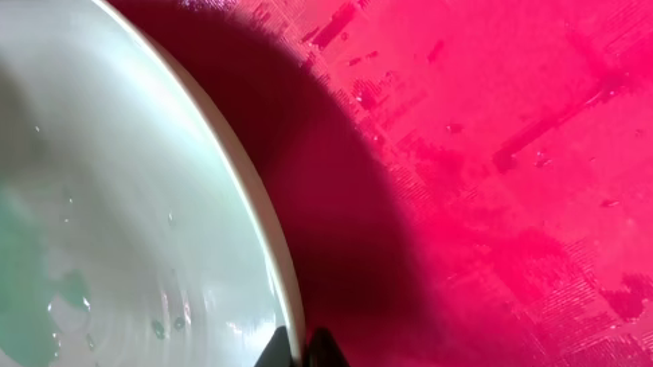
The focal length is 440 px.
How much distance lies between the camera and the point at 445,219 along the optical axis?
9.1 cm

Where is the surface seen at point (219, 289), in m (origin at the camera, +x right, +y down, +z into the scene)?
(-0.026, 0.026, 0.106)

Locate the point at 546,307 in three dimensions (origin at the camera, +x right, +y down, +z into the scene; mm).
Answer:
(43, 24, 87)

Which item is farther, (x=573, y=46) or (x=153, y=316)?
(x=153, y=316)

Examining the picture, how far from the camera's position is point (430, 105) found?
8.8cm

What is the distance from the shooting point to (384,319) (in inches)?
3.91

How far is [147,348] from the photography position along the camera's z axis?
4.68 inches

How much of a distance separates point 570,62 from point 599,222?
29mm

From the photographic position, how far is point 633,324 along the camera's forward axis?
83mm

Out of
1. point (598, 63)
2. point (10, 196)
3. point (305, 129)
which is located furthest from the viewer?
point (10, 196)

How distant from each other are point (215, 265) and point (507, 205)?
67 millimetres

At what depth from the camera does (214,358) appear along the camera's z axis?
4.40 inches

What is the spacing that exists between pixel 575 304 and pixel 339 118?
0.059 m

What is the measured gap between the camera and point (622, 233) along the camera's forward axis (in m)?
0.081

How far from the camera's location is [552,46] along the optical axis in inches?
3.11

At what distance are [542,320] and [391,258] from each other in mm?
31

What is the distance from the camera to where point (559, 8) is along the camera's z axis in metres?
0.078

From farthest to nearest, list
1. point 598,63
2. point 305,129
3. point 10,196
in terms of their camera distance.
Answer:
point 10,196
point 305,129
point 598,63

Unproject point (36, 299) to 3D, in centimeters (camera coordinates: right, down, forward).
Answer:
(-9.1, 3.6, 13.1)

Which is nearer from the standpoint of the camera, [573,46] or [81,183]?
[573,46]

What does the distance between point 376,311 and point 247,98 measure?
0.057 meters

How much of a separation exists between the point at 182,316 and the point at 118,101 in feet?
0.188

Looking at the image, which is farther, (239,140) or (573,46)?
(239,140)
